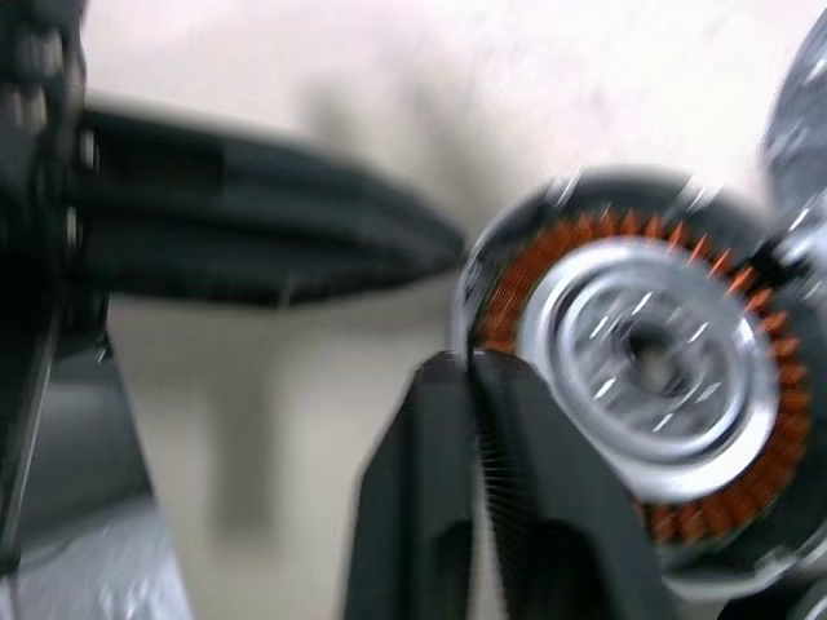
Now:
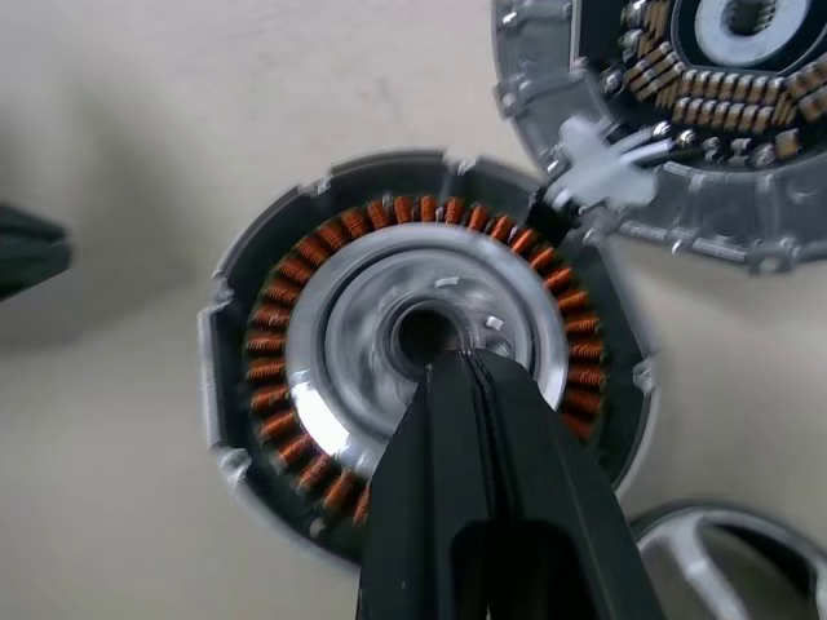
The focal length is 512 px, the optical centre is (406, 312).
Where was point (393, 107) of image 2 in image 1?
[608, 116]
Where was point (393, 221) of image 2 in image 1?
[624, 231]
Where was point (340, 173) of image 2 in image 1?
[586, 181]
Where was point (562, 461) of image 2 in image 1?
on the gripper
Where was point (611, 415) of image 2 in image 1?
[813, 462]
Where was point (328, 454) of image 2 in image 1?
hidden
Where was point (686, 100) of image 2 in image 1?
out of view
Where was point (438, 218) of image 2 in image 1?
[662, 235]
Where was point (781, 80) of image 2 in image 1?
out of view
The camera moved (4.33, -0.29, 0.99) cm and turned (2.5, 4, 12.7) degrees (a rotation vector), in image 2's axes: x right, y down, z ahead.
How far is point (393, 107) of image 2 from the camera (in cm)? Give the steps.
Match in image 1: (608, 116)
Lens distortion: small
Without the rotation = (608, 116) rotated by (-2.5, -4, -12.7) degrees = (522, 111)
Parallax in x = 522 − 393 = 129 px
Pixels from centre = 522 − 406 = 116 px
Depth = (focal length × move right − pixels from centre × move ahead) / parallax = (512 × 4.33 − 116 × 0.99) / 129 = (2216.96 − 114.84) / 129 = 2102.12 / 129 = 16.3 cm
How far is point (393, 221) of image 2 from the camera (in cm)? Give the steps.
Match in image 1: (624, 231)
Lens distortion: small
Without the rotation = (624, 231) rotated by (-2.5, -4, -12.7) degrees = (562, 215)
Parallax in x = 562 − 393 = 169 px
Pixels from centre = 562 − 406 = 156 px
Depth = (focal length × move right − pixels from centre × move ahead) / parallax = (512 × 4.33 − 156 × 0.99) / 169 = (2216.96 − 154.44) / 169 = 2062.52 / 169 = 12.2 cm
